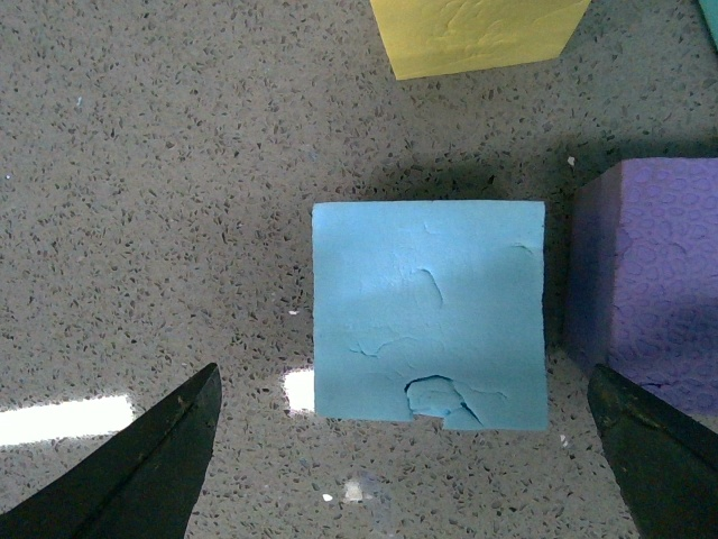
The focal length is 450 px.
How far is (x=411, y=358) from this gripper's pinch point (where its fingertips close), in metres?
0.01

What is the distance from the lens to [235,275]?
181 millimetres

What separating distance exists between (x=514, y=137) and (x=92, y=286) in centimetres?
18.3

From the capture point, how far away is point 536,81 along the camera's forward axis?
0.15m

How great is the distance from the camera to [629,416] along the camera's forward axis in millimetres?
86

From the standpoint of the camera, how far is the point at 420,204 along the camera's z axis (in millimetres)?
112

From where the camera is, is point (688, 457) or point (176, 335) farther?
point (176, 335)

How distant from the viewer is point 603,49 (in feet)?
0.50

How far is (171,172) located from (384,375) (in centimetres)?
12.8

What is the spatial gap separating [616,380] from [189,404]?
3.37 inches

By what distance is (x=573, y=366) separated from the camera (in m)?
0.16

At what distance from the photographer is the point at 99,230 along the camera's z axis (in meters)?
0.19

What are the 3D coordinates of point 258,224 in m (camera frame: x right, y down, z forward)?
(-0.040, -0.020, 0.178)

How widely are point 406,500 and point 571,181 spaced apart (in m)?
0.14

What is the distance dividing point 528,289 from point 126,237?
16.3 centimetres

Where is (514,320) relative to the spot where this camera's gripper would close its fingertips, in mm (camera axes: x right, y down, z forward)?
(30, -11, 9)

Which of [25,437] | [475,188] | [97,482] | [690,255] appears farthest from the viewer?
[25,437]

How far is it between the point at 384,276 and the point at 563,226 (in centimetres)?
8.0

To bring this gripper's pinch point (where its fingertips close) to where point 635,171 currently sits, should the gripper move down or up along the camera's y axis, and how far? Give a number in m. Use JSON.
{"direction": "up", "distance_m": 0.046}

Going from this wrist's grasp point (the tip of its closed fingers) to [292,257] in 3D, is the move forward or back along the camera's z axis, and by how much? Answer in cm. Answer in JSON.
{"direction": "forward", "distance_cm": 7.6}

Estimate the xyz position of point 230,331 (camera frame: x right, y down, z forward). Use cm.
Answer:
(-5.3, 2.3, 18.3)

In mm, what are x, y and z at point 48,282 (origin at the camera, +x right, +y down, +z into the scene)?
(-138, 3, 197)

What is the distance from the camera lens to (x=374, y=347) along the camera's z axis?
0.381 feet

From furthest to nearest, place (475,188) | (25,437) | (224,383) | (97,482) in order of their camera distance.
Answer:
(25,437), (224,383), (475,188), (97,482)

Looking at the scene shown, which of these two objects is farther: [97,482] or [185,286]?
[185,286]

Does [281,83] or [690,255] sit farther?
[281,83]

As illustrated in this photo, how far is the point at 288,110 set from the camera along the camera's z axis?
0.17m
